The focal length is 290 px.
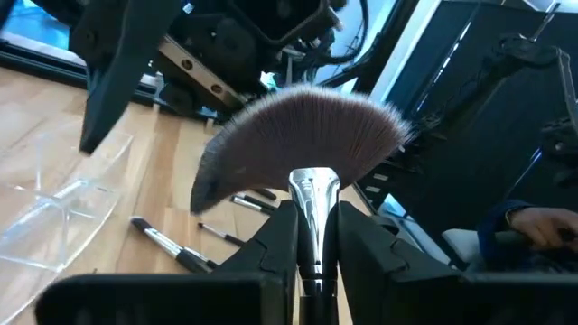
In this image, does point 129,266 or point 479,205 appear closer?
point 129,266

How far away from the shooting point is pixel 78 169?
0.356 metres

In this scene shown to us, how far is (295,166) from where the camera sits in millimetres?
108

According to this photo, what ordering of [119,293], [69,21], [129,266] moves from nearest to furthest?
[119,293], [69,21], [129,266]

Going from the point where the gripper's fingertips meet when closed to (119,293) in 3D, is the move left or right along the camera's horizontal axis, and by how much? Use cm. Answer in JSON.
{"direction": "left", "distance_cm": 3.1}

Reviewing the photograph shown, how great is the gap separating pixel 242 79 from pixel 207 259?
0.722ft

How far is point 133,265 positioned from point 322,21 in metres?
0.270

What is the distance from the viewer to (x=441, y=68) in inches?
99.78

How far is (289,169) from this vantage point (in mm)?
108

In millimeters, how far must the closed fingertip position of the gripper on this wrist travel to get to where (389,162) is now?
748

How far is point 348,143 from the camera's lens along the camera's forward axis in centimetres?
10.4

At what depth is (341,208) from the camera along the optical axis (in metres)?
0.098

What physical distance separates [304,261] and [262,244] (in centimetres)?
2.4

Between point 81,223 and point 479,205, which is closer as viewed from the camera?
point 81,223

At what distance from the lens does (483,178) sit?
1988 millimetres

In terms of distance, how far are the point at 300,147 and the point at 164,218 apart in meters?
0.289

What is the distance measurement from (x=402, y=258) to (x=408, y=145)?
80.3cm

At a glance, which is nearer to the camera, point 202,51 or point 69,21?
point 69,21

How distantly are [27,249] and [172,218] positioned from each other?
131mm

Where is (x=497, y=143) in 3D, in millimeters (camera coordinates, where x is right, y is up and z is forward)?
(1394, 150, 1958)

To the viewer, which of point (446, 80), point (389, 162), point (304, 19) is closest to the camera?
point (304, 19)

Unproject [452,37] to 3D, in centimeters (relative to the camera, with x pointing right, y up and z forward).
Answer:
(139.7, 110.3, 249.9)

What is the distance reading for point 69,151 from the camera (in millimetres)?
376

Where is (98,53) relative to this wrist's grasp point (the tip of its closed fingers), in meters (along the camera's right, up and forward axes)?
(-0.092, 0.067, 0.013)

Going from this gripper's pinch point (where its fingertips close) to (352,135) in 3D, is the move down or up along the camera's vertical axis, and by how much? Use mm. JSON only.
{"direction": "up", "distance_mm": 29}

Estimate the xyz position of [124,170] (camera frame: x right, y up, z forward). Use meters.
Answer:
(-0.222, -0.006, 0.387)

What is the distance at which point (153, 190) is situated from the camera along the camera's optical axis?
0.375 meters
